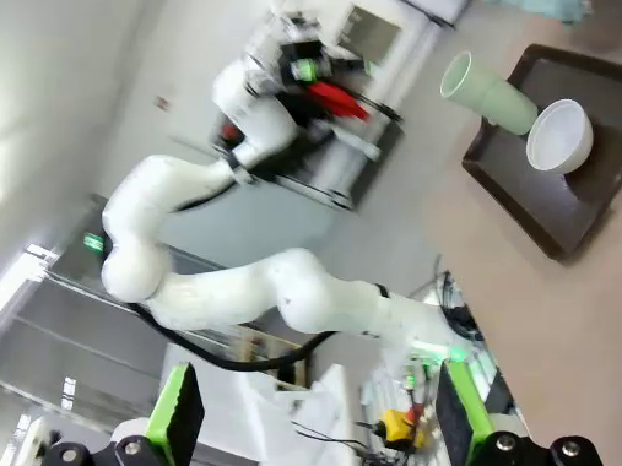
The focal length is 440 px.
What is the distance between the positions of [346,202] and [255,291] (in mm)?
3182

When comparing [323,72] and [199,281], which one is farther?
[199,281]

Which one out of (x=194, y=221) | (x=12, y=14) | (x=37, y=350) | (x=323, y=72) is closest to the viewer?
(x=323, y=72)

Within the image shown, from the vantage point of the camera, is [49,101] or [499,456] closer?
[499,456]

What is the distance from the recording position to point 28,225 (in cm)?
265.5

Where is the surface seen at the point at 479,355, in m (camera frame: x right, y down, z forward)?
(0.330, 0.238, 0.811)

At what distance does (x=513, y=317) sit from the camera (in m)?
0.581

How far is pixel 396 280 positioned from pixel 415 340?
1720mm

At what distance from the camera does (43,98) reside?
215.5cm

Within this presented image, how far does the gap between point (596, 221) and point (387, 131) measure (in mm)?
3327

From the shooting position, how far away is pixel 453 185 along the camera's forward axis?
890mm

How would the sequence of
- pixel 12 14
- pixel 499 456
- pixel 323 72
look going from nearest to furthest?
pixel 499 456, pixel 323 72, pixel 12 14

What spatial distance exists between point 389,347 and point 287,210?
10.758 feet

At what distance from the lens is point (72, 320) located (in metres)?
2.988

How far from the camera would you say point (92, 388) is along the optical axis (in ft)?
8.895

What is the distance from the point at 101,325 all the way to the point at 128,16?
2.298 meters

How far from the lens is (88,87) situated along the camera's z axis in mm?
2728

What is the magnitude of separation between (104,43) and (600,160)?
3001mm

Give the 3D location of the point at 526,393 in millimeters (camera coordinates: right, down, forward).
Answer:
(274, 202, 496)

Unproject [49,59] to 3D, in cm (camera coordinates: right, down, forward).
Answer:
(-141.5, -94.9, 200.9)

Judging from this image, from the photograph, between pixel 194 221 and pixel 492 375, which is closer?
pixel 492 375

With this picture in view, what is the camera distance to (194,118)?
11.766 feet

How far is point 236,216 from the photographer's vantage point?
4.174 metres
